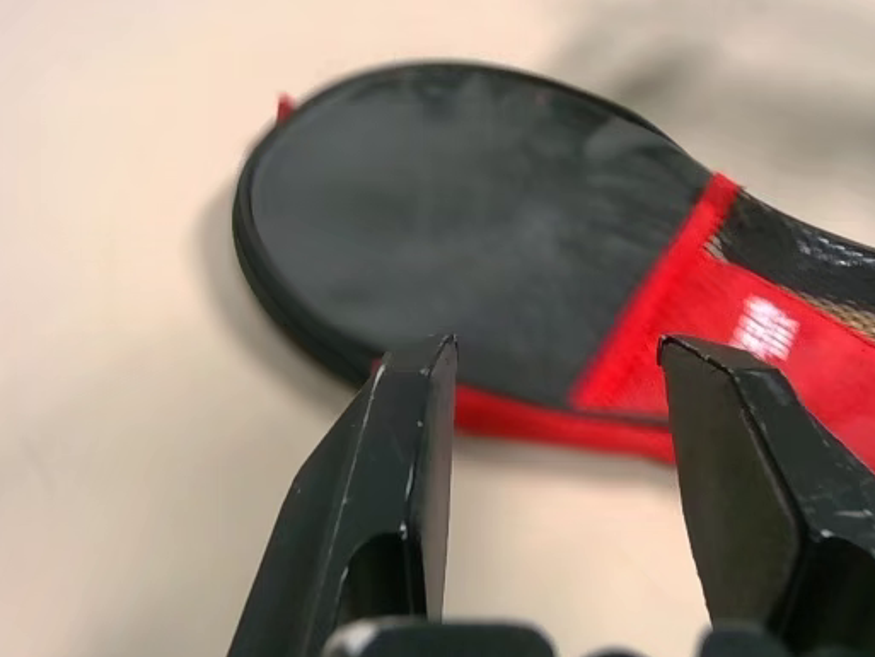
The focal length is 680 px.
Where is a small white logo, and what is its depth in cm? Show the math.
Pixel: (764, 331)
Edge pixels: (739, 320), (793, 341)
Apparent size = sqrt((793 - 739)^2 + (341 - 320)^2) = 58 px
Actual size ≈ 1.7 cm
Distance from the camera = focal length * actual size / apparent size = 680 * 1.7 / 58 = 19.9 cm
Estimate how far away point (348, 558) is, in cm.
6.1
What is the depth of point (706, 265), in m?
0.231
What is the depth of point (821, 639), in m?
0.067
